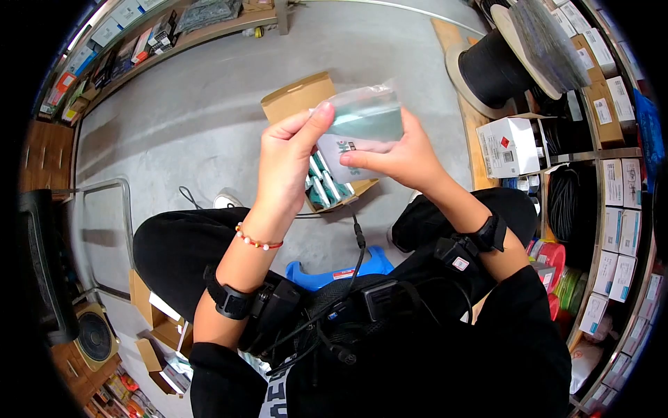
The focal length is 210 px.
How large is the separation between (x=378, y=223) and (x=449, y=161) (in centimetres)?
33.6

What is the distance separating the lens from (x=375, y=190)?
633 mm

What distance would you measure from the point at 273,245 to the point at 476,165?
0.761 m

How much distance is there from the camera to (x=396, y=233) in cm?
56.7

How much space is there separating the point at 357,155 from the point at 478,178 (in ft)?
2.254

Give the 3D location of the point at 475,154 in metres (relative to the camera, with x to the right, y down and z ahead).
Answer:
(0.488, -0.214, 0.662)

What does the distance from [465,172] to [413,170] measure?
24.91 inches

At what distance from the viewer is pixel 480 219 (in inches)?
8.11

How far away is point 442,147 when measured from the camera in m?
0.657

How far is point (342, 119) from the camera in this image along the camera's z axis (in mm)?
174

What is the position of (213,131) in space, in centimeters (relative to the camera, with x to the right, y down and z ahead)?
(-41.2, -25.7, 55.9)

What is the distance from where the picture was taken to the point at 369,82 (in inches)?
23.64

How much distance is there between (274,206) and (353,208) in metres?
0.460

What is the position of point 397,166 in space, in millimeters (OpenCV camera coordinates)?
(50, -41, 190)

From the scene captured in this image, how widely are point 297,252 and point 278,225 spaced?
1.490 feet

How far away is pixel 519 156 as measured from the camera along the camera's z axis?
0.489 m

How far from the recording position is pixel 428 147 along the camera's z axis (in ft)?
0.634

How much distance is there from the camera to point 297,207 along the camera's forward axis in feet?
0.649
